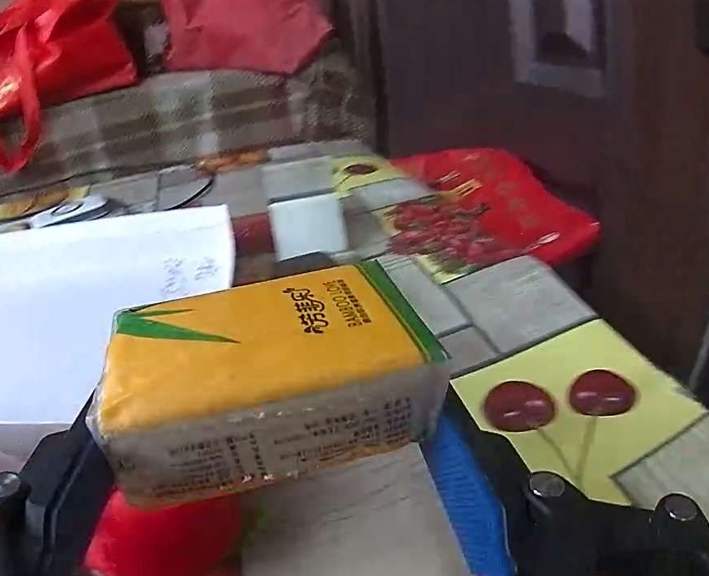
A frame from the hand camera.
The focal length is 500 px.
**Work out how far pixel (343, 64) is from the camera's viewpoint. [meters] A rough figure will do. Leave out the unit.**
0.73

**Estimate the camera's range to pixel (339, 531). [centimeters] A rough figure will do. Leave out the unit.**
19

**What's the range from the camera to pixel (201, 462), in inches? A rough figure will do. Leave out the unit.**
4

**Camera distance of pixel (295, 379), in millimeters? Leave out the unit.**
91

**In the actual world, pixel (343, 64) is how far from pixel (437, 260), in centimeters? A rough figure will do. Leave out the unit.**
49

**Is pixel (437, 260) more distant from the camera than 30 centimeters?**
yes

